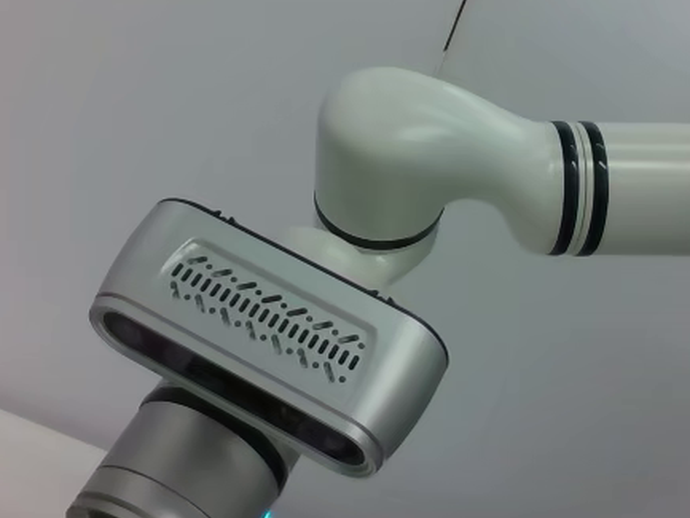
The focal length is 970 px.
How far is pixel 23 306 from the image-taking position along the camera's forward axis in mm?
786

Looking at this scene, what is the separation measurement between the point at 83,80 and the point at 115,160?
69 mm

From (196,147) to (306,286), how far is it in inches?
17.53

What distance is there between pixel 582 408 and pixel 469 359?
0.097 m

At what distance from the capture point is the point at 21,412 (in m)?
0.791

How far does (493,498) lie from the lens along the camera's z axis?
0.795m

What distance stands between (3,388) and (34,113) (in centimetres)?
22.4

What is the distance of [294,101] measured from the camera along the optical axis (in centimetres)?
77.8

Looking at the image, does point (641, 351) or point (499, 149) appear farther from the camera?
point (641, 351)

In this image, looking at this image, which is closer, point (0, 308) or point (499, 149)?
point (499, 149)

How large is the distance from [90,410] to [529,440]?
0.355 meters

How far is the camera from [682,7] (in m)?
0.771

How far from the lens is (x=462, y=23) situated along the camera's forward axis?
0.769 metres

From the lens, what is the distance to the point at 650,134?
1.404 feet

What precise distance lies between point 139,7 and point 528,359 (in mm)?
420

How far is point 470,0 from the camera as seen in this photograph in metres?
0.768

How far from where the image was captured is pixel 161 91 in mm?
776

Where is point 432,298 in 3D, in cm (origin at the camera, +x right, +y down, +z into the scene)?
(7.0, 3.2, 78.2)

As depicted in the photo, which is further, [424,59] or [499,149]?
[424,59]

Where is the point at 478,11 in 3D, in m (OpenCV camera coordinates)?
(0.106, -0.196, 0.769)

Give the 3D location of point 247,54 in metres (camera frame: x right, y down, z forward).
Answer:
(-0.078, -0.165, 0.775)
